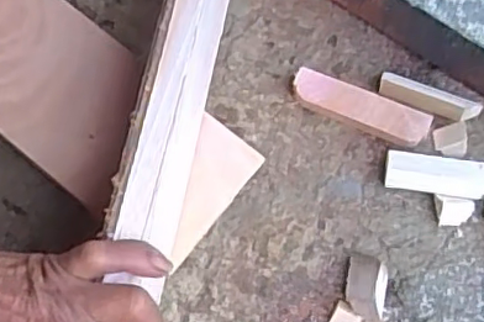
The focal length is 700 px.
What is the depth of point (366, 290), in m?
0.501
